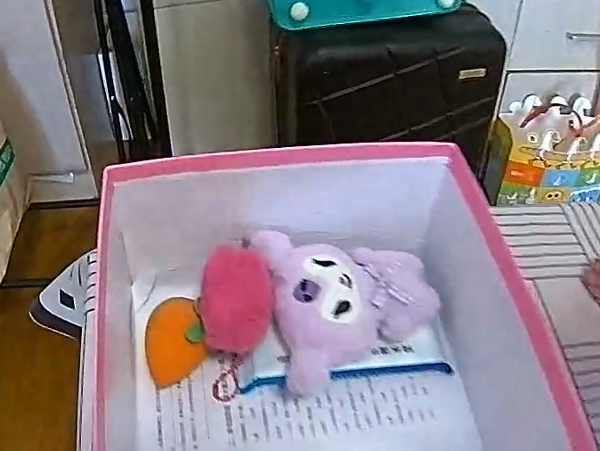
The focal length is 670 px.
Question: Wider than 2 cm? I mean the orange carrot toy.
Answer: yes

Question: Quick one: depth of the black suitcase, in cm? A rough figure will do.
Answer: 92 cm

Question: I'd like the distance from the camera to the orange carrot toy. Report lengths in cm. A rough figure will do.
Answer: 37 cm

